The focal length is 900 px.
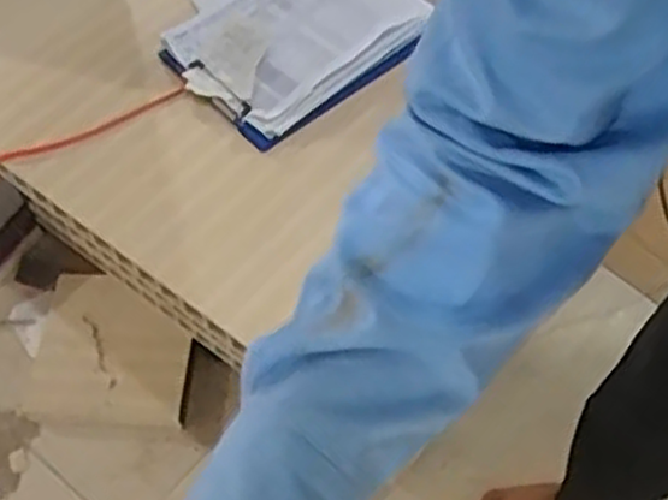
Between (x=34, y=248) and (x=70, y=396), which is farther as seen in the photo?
(x=34, y=248)

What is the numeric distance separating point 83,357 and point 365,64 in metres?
0.599

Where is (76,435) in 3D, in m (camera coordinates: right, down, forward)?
(-0.369, 0.266, 1.279)

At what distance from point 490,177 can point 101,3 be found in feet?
3.321

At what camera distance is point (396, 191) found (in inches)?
16.77

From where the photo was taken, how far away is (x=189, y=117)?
1.125m

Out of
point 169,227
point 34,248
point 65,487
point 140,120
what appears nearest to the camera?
point 169,227

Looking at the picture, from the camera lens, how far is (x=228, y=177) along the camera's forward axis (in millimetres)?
1065

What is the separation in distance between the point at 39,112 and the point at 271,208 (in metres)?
0.351

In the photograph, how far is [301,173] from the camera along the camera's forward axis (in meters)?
1.068

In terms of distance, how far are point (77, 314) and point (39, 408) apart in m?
0.148

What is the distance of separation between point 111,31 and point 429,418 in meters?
0.982

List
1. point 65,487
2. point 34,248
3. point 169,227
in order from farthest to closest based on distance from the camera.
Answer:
1. point 34,248
2. point 65,487
3. point 169,227

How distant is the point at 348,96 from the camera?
1.120m

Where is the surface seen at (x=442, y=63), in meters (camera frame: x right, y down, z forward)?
(0.050, -0.087, 0.419)

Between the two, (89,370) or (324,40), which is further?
(89,370)

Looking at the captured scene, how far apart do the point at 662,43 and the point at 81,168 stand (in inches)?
33.06

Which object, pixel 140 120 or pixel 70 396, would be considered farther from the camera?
pixel 70 396

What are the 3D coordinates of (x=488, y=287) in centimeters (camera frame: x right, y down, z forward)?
(7.1, 1.7, 41.5)

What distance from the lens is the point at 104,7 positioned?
1277 mm

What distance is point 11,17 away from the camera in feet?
4.142

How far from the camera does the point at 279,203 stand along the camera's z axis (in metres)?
1.042

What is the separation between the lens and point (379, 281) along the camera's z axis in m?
0.401
